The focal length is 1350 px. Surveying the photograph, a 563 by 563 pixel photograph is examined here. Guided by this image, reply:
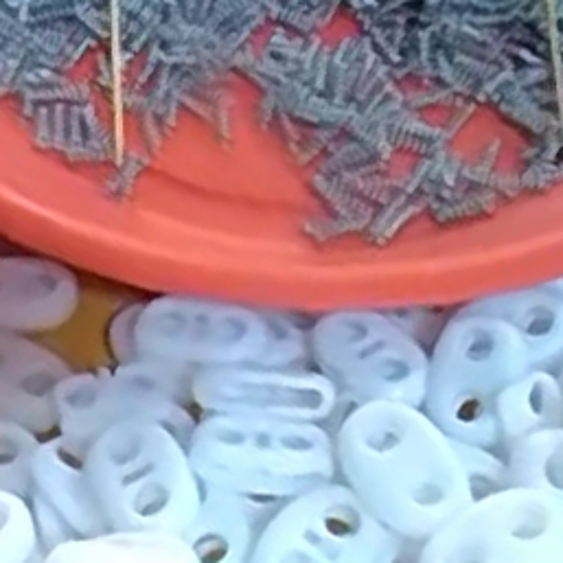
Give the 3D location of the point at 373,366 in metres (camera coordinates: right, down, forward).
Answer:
(0.015, 0.014, 0.222)

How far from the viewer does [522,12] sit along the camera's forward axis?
0.943ft

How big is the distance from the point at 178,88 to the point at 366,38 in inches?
1.73

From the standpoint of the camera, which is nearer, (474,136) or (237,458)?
(237,458)

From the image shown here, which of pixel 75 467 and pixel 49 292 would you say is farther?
pixel 49 292

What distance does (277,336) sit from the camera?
232mm

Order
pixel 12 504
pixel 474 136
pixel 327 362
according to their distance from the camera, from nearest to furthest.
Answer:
pixel 12 504 → pixel 327 362 → pixel 474 136

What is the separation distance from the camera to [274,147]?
0.884 feet

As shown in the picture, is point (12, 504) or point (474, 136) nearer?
point (12, 504)

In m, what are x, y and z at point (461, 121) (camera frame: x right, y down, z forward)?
(0.036, -0.033, 0.274)

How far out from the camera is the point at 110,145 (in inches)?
10.59

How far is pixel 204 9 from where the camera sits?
29.3cm

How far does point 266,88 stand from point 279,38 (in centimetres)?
1.5

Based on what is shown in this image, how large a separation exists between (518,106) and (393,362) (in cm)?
7.9

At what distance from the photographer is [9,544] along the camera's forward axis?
0.198 meters

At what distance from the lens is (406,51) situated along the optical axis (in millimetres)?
288

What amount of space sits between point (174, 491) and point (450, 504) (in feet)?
0.133

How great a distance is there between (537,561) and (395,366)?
0.044m

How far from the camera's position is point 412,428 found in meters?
0.204

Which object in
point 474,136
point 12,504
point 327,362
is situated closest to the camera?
point 12,504

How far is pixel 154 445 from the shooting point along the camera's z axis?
8.17 inches

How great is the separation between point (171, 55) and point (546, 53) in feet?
0.259

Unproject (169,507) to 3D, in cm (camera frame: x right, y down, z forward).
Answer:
(-1.7, 3.3, 20.3)
